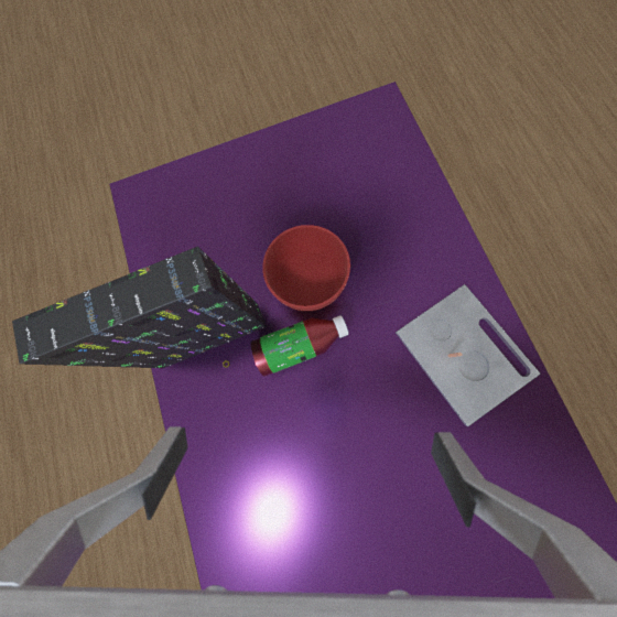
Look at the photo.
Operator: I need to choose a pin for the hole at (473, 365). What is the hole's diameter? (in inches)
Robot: 1.7 inches
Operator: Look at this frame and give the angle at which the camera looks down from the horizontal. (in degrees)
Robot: 77°
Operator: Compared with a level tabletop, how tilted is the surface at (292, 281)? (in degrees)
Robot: 0°
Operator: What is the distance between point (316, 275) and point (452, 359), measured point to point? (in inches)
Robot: 9.4 inches
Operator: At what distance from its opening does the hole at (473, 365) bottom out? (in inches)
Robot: 0.2 inches
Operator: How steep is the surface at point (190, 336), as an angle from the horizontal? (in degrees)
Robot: 90°
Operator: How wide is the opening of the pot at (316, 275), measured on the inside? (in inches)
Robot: 4.7 inches
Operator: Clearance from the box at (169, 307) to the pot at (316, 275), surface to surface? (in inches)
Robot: 1.2 inches
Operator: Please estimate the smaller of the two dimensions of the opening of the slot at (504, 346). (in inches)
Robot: 0.7 inches
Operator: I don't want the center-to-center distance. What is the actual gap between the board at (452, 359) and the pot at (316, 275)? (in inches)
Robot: 4.1 inches
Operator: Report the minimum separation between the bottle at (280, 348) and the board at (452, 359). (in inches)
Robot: 3.0 inches
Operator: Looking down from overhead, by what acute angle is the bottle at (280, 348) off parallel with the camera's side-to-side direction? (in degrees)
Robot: 21°
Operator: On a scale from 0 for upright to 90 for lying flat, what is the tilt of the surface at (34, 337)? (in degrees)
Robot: 90°
